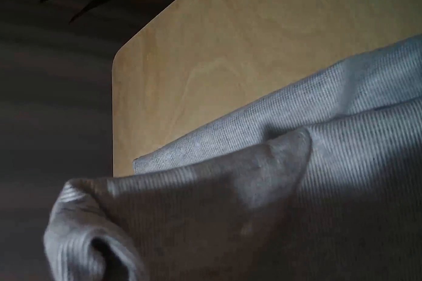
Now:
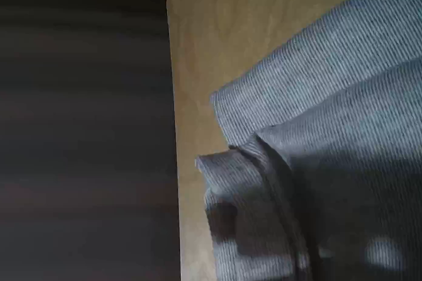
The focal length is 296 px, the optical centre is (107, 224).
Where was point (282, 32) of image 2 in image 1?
[180, 124]
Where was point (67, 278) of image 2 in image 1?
[17, 277]
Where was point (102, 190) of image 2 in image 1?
[51, 197]
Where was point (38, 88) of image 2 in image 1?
out of view
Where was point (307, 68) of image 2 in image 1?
[184, 159]
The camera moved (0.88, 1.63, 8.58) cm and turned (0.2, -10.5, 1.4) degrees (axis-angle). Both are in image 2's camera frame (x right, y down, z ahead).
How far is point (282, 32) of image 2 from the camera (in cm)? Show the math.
In image 1: (180, 124)
Lens distortion: too large to triangulate
Depth ≈ 13.2 cm
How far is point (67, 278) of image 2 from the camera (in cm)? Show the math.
In image 1: (17, 277)
Lens distortion: small
Corrected for the turn = (17, 277) rotated by (-0.2, 10.5, -1.4) degrees = (75, 278)
Parallax in x = 75 - 67 = 8 px, too small to triangulate
Depth ≈ 71.5 cm
